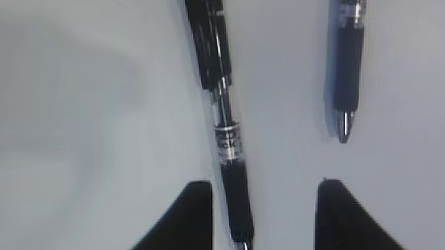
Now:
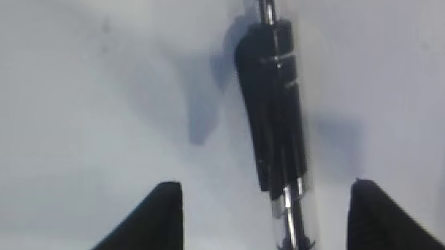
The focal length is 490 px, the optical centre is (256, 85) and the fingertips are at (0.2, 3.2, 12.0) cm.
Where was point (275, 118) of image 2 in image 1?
[210, 34]
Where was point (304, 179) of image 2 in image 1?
[230, 77]
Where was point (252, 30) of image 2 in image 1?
out of view
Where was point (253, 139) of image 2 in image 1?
[196, 50]
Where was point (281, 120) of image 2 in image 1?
[214, 35]
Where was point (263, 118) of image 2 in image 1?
[203, 34]
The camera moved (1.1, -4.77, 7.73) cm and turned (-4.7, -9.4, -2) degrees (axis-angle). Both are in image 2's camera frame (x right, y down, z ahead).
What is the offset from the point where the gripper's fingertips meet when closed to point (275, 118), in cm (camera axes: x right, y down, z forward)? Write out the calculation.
In image 1: (210, 34)
Lens distortion: small
Corrected for the turn = (210, 34) rotated by (4.7, 9.4, 2) degrees = (293, -7)
Disparity in y = -7 - 118 = -125 px
Pixels from centre = -7 - 85 = -92 px
Depth = (focal length * move down - pixels from centre * move ahead) / disparity = (490 * (-4.77) - (-92) * 7.73) / (-125) = (-2337.3 - (-711.16)) / (-125) = -1626.14 / (-125) = 13.0 cm
Right of the camera = (x - centre x) * depth / focal length = (275 - 256) * 13.0 / 490 = 0.5 cm
Down from the camera = (y - centre y) * depth / focal length = (118 - 85) * 13.0 / 490 = 0.9 cm
Offset = (right, down, depth) - fingertips = (0.5, 0.9, 13.0) - (0.2, 3.2, 12.0) = (0.3, -2.3, 1.0) cm
Would the fingertips close on that exact spot? no
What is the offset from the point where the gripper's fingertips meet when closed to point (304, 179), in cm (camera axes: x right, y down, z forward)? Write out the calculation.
In image 1: (230, 77)
Lens distortion: small
Corrected for the turn = (230, 77) rotated by (4.7, 9.4, 2) degrees = (312, 37)
Disparity in y = 37 - 179 = -142 px
Pixels from centre = 37 - 85 = -48 px
Depth = (focal length * move down - pixels from centre * move ahead) / disparity = (490 * (-4.77) - (-48) * 7.73) / (-142) = (-2337.3 - (-371.04)) / (-142) = -1966.26 / (-142) = 13.8 cm
Right of the camera = (x - centre x) * depth / focal length = (304 - 256) * 13.8 / 490 = 1.4 cm
Down from the camera = (y - centre y) * depth / focal length = (179 - 85) * 13.8 / 490 = 2.6 cm
Offset = (right, down, depth) - fingertips = (1.4, 2.6, 13.8) - (0.2, 3.2, 12.0) = (1.2, -0.6, 1.8) cm
Would the fingertips close on that exact spot? no
